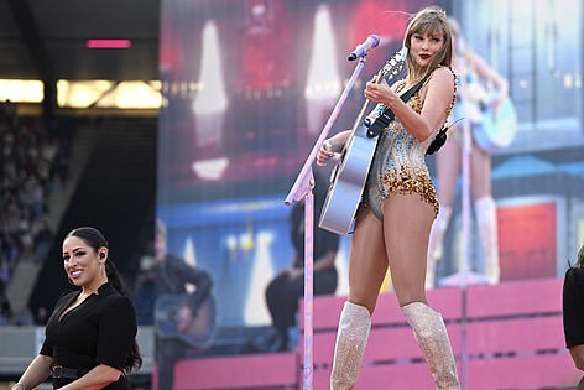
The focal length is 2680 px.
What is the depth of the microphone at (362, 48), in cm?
749.6
